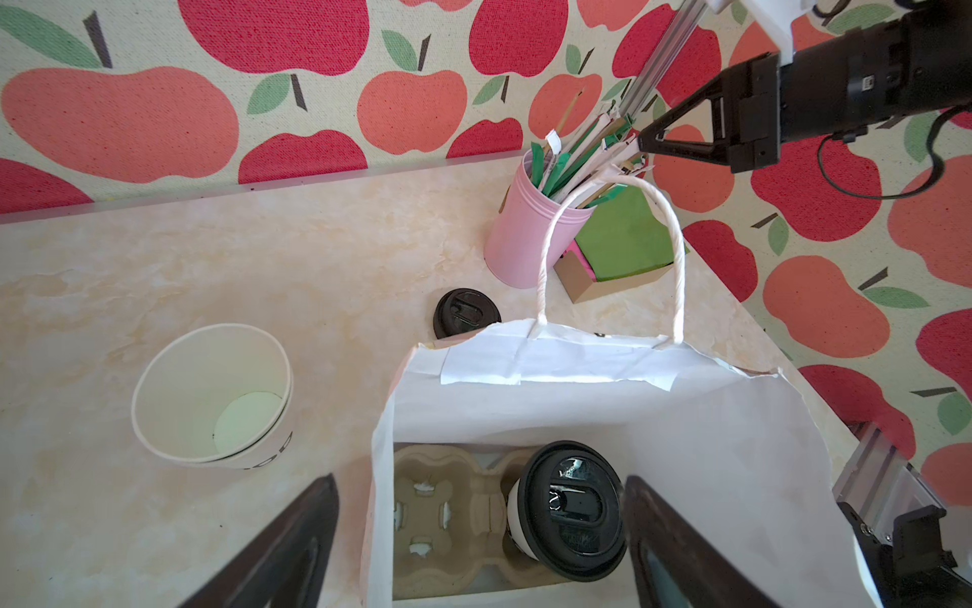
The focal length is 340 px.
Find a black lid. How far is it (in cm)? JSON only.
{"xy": [467, 311], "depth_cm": 43.8}
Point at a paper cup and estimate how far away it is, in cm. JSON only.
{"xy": [214, 389], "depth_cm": 28.8}
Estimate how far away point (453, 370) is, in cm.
17.0
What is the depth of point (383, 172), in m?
0.555
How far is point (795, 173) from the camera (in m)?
0.601
